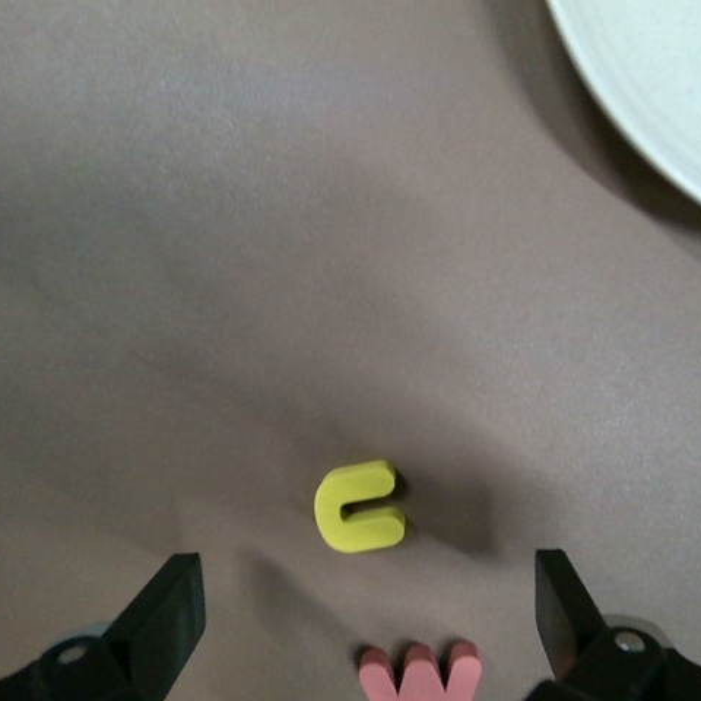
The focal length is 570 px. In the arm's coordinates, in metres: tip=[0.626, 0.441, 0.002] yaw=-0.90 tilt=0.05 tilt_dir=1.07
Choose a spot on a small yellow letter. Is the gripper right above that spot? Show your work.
Small yellow letter: pixel (330, 508)
Going straight down, the gripper lands at: (371, 552)
Error right in the image ≈ -0.010 m
Error up in the image ≈ 0.017 m
Image right, in the arm's axes = (cos(yaw), sin(yaw)) = (cos(-0.90), sin(-0.90)) = (0.622, -0.783)
Image up, in the arm's axes = (-sin(yaw), cos(yaw)) = (0.783, 0.622)
Move = error right × image right + error up × image up = -0.010 × (0.622, -0.783) + 0.017 × (0.783, 0.622) = (0.007, 0.018) m
Target = tip + move = (0.626, 0.441) + (0.007, 0.018) = (0.633, 0.459) m
Distance to move = √(0.007² + 0.018²) = 0.019 m
Lined up (within 0.02 m)? 0.019 < 0.02, so yes
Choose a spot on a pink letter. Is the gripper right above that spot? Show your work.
Pink letter: pixel (419, 672)
Going straight down, the gripper lands at: (371, 552)
Error right in the image ≈ 0.015 m
Error up in the image ≈ -0.035 m
Image right, in the arm's axes = (cos(yaw), sin(yaw)) = (cos(-0.90), sin(-0.90)) = (0.622, -0.783)
Image up, in the arm's axes = (-sin(yaw), cos(yaw)) = (0.783, 0.622)
Move = error right × image right + error up × image up = 0.015 × (0.622, -0.783) + (-0.035) × (0.783, 0.622) = (-0.018, -0.034) m
Target = tip + move = (0.626, 0.441) + (-0.018, -0.034) = (0.608, 0.407) m
Distance to move = √((-0.018)² + (-0.034)²) = 0.038 m
Lined up (within 0.02 m)? 0.038 ≥ 0.02, so no
